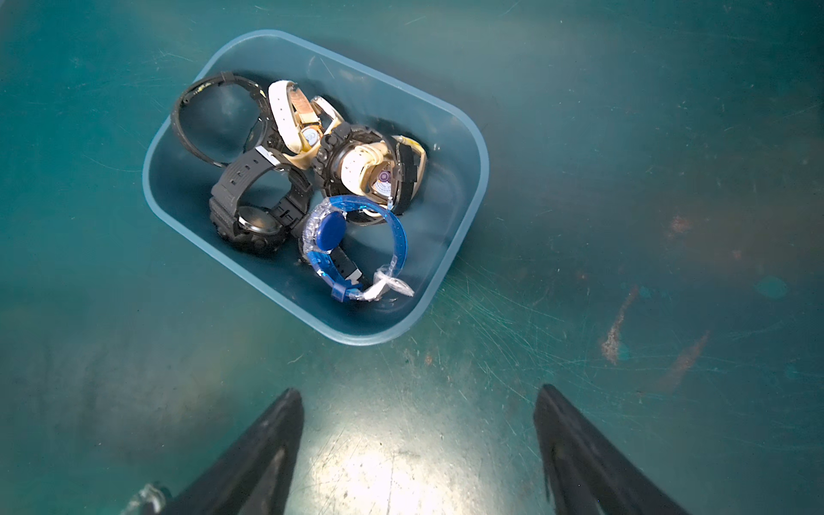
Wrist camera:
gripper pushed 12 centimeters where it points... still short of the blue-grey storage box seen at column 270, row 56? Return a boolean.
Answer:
true
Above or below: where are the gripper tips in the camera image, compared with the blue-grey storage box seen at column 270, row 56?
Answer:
In the camera image, the gripper tips are below the blue-grey storage box seen at column 270, row 56.
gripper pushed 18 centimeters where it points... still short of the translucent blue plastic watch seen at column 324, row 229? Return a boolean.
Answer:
false
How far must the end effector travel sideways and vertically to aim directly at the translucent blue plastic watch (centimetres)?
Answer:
Correction is 7 centimeters to the left and 0 centimeters up.
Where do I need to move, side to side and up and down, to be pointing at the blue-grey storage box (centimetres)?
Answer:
Jog 13 centimeters to the left and 12 centimeters up.
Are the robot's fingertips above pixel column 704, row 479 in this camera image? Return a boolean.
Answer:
True.
